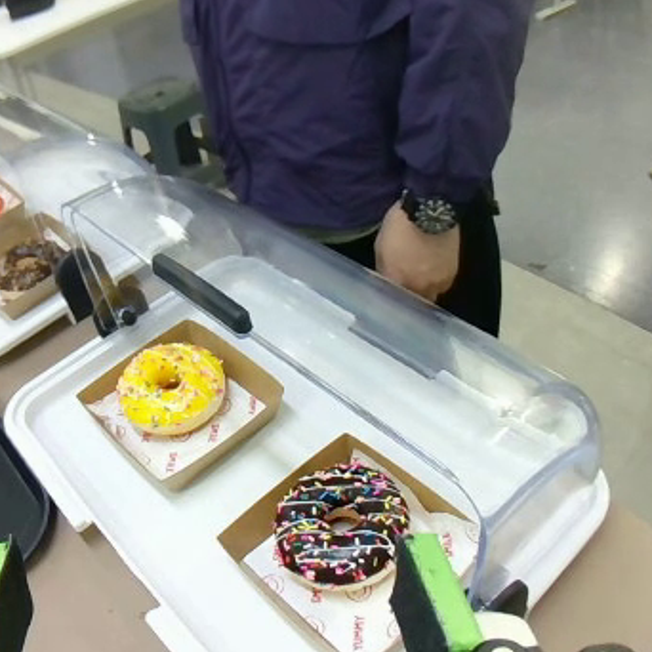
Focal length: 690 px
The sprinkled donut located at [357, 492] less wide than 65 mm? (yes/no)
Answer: no
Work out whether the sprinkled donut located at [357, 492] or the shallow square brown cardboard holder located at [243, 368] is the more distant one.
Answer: the shallow square brown cardboard holder
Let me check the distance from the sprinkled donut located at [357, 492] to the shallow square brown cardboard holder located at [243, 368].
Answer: about 17.8 cm
